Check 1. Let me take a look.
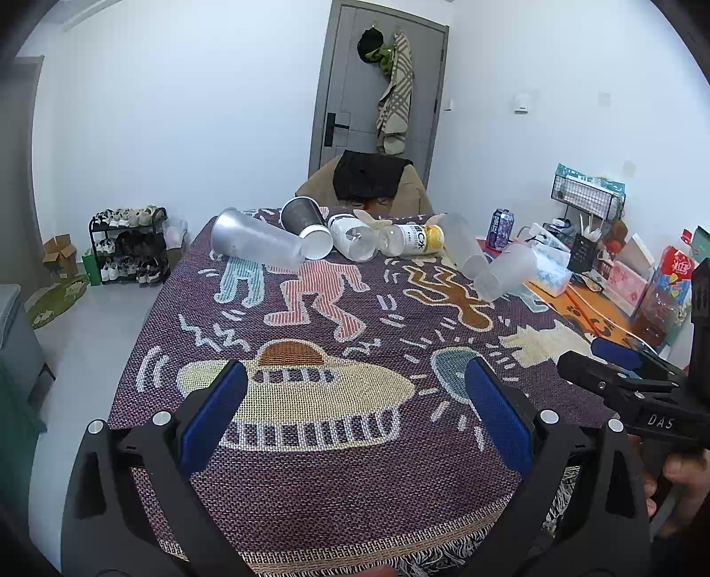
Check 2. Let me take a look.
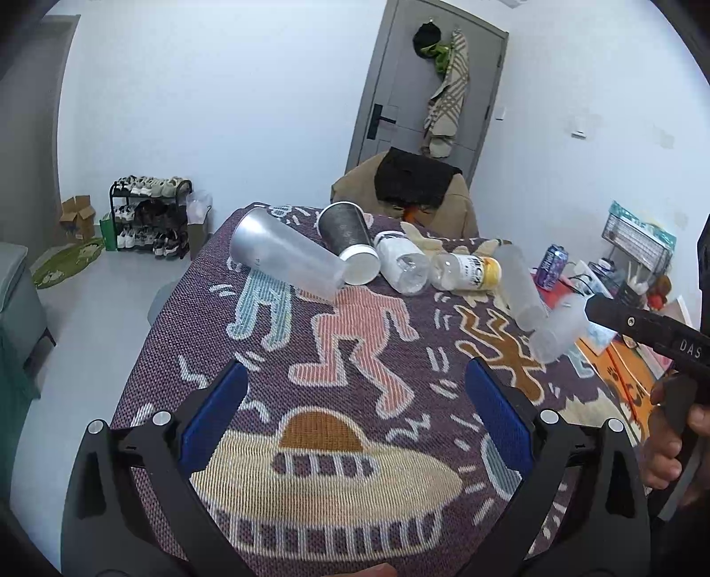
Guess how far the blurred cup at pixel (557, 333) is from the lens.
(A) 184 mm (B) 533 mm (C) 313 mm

C

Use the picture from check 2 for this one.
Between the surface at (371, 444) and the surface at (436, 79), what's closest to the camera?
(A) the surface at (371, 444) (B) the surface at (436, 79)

A

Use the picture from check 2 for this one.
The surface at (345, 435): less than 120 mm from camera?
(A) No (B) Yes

A

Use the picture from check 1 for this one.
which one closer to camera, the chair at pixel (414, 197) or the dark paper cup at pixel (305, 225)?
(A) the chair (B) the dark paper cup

B

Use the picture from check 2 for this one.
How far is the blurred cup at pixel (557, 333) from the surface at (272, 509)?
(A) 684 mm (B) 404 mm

B

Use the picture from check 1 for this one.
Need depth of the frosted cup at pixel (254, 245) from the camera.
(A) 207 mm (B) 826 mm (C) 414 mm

C

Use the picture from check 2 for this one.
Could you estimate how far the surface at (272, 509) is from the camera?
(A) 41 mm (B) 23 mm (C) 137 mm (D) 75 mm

C

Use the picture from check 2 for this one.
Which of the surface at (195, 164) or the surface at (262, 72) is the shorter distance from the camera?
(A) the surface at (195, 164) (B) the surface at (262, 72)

B

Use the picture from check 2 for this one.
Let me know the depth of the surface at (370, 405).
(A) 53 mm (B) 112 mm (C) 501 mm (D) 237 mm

D

